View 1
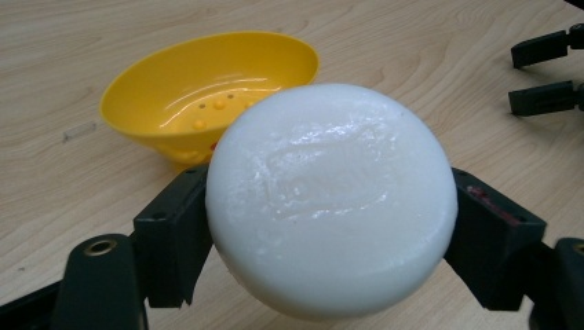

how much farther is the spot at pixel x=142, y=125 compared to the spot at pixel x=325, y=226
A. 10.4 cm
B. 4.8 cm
A
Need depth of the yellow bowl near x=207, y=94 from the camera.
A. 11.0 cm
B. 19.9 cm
B
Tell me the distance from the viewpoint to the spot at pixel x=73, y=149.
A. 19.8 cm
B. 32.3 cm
A
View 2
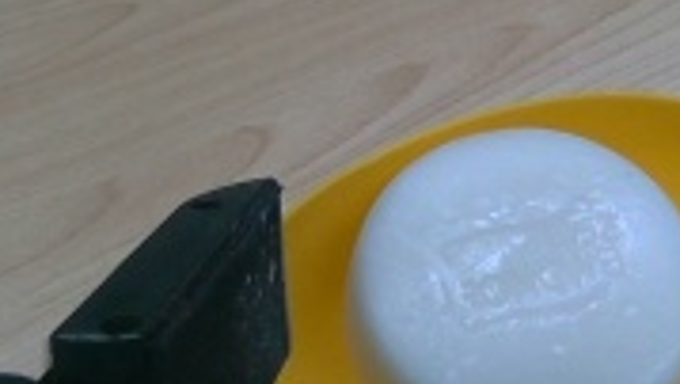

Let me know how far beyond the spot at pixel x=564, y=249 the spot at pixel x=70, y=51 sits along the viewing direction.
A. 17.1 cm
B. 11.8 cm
B
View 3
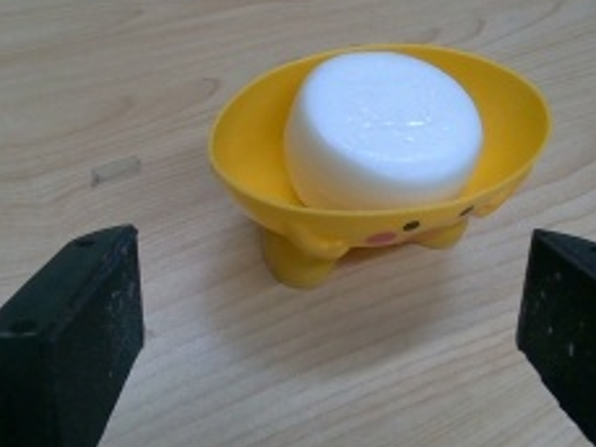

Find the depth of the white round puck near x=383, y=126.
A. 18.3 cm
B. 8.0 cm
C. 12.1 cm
A
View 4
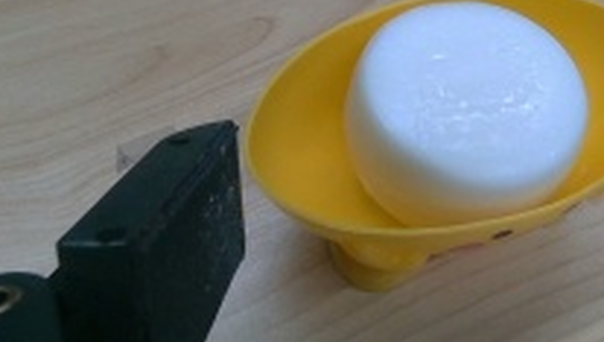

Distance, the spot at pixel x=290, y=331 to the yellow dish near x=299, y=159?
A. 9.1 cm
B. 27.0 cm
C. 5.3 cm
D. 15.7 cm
C
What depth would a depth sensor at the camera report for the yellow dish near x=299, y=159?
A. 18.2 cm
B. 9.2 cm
A
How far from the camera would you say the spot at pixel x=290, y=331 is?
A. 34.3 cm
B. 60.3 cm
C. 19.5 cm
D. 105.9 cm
C
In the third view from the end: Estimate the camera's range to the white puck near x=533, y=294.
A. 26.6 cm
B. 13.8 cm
B
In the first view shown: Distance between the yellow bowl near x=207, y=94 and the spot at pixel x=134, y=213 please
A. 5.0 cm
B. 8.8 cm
B
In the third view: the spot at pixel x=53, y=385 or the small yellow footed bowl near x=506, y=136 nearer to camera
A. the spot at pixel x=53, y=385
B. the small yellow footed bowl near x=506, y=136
A
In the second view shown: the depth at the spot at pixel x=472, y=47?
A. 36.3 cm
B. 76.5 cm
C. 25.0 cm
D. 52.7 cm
C
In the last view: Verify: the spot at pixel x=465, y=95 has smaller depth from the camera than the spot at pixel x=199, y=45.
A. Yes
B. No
A
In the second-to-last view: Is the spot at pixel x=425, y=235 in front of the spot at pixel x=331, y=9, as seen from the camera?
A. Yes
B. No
A
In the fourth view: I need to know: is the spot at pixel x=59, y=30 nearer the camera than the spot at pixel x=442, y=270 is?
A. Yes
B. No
B
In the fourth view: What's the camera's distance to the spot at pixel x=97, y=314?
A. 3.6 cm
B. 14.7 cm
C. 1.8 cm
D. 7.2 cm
D
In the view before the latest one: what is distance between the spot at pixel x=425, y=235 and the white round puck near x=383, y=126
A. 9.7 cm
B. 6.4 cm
B
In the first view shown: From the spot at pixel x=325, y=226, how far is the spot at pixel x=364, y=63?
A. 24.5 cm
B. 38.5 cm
A
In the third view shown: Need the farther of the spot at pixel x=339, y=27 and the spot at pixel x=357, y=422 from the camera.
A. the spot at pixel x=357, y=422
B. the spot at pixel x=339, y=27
B
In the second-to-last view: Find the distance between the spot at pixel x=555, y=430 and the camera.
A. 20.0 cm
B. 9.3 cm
A
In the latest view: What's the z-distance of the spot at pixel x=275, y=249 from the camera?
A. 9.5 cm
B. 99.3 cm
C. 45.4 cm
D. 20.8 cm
D
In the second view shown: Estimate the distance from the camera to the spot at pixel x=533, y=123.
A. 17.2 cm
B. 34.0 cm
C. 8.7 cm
A
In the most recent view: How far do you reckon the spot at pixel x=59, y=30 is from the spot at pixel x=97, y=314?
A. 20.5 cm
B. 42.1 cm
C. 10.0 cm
A
